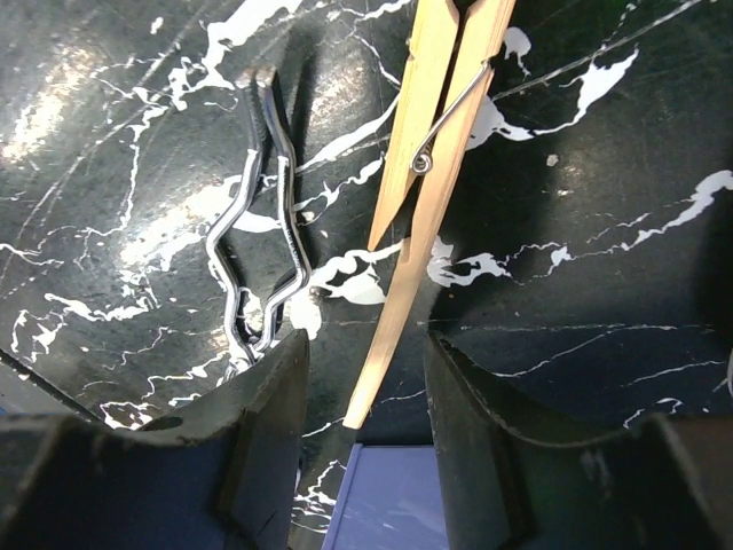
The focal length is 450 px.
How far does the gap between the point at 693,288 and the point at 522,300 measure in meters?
0.04

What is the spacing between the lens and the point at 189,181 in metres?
0.14

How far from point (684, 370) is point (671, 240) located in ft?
0.17

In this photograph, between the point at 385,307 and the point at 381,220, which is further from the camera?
the point at 385,307

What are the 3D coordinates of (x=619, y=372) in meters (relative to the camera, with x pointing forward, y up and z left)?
(0.144, -0.030, -0.080)

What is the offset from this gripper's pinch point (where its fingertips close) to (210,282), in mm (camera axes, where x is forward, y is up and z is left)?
(12, 18, 56)

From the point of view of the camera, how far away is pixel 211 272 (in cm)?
15.8

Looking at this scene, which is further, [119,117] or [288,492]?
[119,117]

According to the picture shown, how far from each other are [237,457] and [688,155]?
0.364ft

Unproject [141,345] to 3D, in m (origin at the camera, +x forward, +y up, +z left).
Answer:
(0.197, -0.029, 0.101)

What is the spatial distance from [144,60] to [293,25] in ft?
0.14

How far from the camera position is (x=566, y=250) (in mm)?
121

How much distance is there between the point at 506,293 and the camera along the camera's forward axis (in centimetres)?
13.5

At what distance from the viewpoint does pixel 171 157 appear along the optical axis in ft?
0.43

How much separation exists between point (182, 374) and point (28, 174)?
10.0 cm

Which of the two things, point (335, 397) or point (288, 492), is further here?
point (335, 397)

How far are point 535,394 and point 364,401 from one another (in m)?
0.06

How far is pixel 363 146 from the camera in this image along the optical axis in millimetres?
116

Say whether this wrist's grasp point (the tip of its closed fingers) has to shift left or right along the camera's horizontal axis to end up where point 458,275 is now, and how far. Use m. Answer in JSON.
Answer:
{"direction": "right", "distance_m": 0.028}

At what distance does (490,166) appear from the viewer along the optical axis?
0.11m

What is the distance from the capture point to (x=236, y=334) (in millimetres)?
171

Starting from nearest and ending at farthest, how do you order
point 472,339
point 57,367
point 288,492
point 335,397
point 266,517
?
point 266,517, point 288,492, point 472,339, point 335,397, point 57,367

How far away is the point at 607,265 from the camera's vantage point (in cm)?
12.1

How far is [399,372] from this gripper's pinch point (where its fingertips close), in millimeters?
28

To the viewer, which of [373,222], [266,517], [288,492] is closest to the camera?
[266,517]

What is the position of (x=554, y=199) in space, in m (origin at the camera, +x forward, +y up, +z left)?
(0.113, 0.020, -0.047)

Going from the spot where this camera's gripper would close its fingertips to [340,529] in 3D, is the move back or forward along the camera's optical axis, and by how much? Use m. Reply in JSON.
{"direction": "forward", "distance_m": 0.025}
